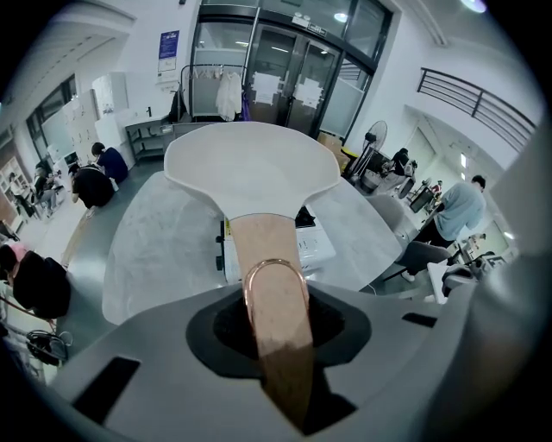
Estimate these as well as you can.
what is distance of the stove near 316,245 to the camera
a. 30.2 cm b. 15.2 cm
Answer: a. 30.2 cm
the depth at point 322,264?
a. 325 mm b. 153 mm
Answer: a. 325 mm
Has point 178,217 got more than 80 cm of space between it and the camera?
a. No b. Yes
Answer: a. No
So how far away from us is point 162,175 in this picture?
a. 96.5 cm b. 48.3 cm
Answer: b. 48.3 cm
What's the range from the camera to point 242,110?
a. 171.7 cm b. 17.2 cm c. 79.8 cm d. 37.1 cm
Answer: a. 171.7 cm
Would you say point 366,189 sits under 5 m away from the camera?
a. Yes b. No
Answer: a. Yes
